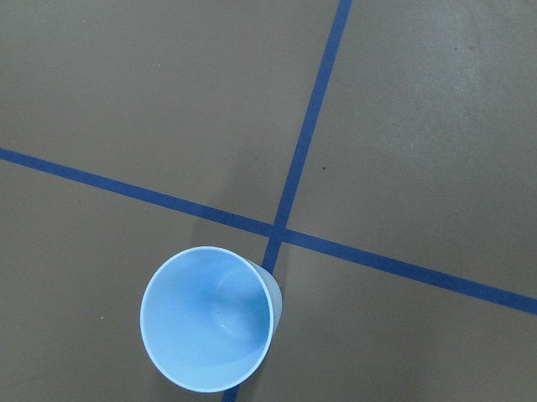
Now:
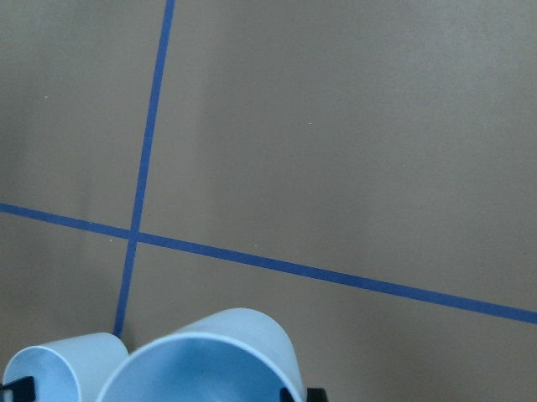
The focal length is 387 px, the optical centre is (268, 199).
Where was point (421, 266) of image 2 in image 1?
[155, 166]
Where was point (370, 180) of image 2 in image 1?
[123, 77]
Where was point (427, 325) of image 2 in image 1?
[151, 228]
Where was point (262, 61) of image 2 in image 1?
out of view
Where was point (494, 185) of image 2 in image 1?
[235, 86]
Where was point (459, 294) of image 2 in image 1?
[186, 196]
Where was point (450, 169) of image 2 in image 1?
[197, 68]
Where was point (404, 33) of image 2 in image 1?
out of view
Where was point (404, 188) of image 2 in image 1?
[152, 86]
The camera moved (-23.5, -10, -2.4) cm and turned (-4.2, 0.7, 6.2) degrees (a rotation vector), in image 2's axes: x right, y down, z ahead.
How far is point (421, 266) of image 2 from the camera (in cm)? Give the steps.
In image 1: (155, 166)
Lens distortion: small
Without the rotation = (155, 166) rotated by (4.2, -0.7, -6.2) degrees = (144, 150)
Parallax in x = 144 - 421 = -277 px
Pixels from centre = 144 - 268 = -124 px
Depth = (focal length * move right - pixels from centre * move ahead) / parallax = (387 * (-23.5) - (-124) * (-2.4)) / (-277) = (-9094.5 - 297.6) / (-277) = -9392.1 / (-277) = 33.9 cm
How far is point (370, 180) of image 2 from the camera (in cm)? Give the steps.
In image 1: (123, 77)
Lens distortion: small
Without the rotation = (123, 77) rotated by (4.2, -0.7, -6.2) degrees = (100, 62)
Parallax in x = 100 - 370 = -270 px
Pixels from centre = 100 - 268 = -168 px
Depth = (focal length * move right - pixels from centre * move ahead) / parallax = (387 * (-23.5) - (-168) * (-2.4)) / (-270) = (-9094.5 - 403.2) / (-270) = -9497.7 / (-270) = 35.2 cm
